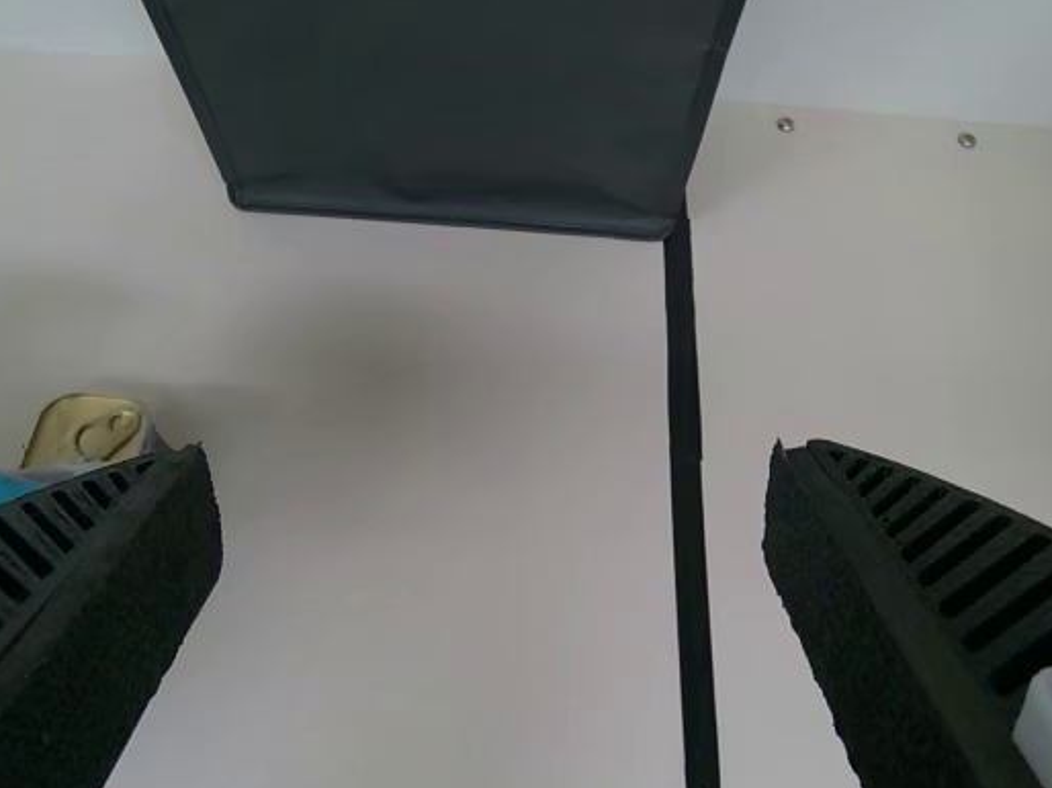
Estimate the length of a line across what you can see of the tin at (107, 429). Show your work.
True span ≈ 5.8 cm
Endpoints: (34, 432), (151, 428)
Span in the image = √((151 − 34)² + (432 − 428)²) = 117 px
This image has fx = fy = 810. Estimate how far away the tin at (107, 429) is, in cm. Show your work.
Distance from the camera = focal length × true span / span in the image = 810 × 5.8 / 117 = 40.2 cm
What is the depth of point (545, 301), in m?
0.52
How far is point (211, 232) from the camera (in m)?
0.52
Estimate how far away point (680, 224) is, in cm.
54.9
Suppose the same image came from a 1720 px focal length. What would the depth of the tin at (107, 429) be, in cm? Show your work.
Distance from the camera = focal length × true span / span in the image = 1720 × 5.8 / 117 = 85.3 cm
